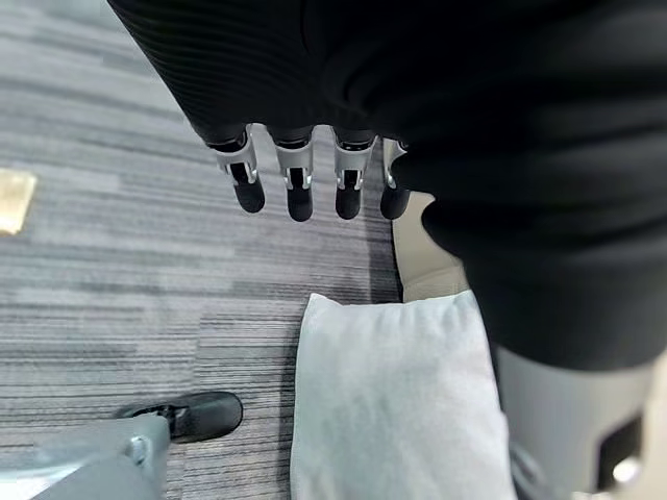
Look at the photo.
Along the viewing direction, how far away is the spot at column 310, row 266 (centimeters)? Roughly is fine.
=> 68 centimeters
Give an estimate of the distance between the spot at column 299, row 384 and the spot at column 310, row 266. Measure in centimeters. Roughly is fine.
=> 24 centimeters
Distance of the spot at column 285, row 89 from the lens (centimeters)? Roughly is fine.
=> 8 centimeters
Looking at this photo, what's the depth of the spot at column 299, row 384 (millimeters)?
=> 578 millimeters
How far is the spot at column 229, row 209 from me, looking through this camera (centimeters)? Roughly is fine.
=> 67 centimeters
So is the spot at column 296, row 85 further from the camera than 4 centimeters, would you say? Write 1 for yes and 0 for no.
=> 1
